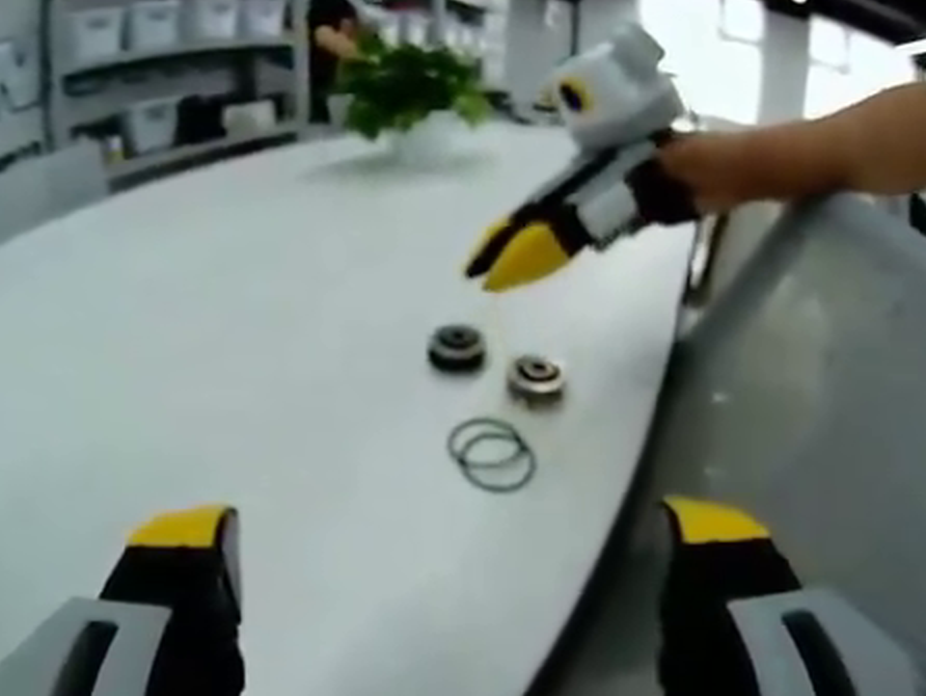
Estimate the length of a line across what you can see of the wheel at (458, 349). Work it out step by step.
True size ≈ 4.0 cm
Edge pixels: (428, 349), (484, 349)
Size in the image = 484 − 428 = 56 px
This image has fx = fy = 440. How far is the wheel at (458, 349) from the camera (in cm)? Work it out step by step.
Distance = focal length × true size / size in the image = 440 × 4.0 / 56 = 31.4 cm
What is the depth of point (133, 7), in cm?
132.2
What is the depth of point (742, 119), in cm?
372.7
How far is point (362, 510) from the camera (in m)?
0.215
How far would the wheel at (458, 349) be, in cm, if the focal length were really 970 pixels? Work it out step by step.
Distance = focal length × true size / size in the image = 970 × 4.0 / 56 = 69.3 cm
